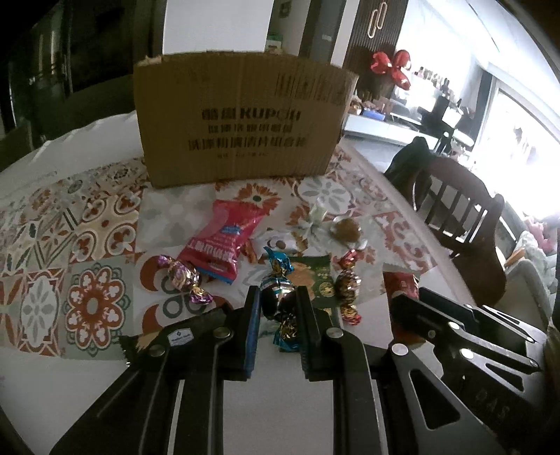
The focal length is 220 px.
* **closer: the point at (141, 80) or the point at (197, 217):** point at (141, 80)
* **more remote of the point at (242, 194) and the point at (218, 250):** point at (242, 194)
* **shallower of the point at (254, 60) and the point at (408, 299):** point at (408, 299)
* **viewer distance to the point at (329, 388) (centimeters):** 12.7
